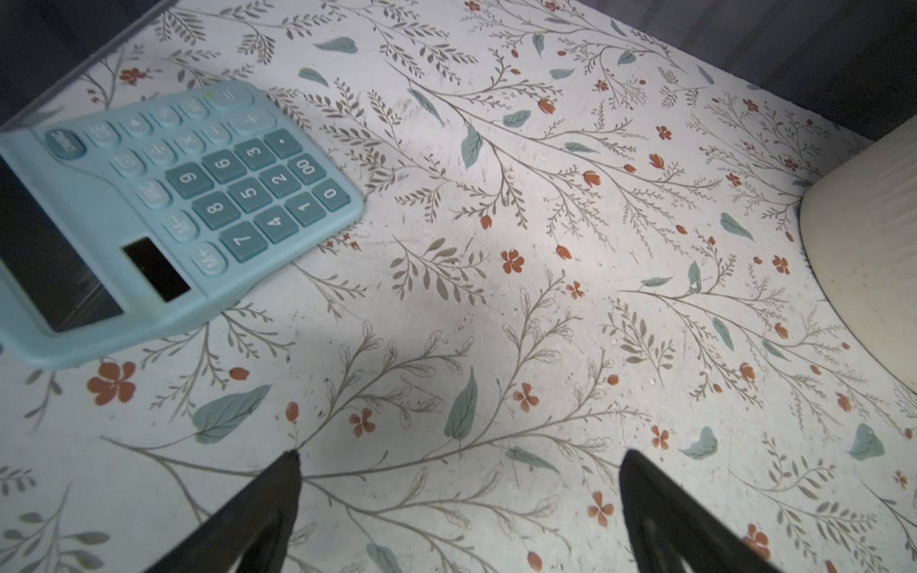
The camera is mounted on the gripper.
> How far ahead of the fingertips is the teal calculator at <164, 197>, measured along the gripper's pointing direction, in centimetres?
9.4 centimetres
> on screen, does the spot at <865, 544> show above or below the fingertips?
below
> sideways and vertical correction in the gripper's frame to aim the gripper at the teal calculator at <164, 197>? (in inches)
left by 5.4 inches, up by 2.1 inches
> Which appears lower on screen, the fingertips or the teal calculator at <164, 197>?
the fingertips
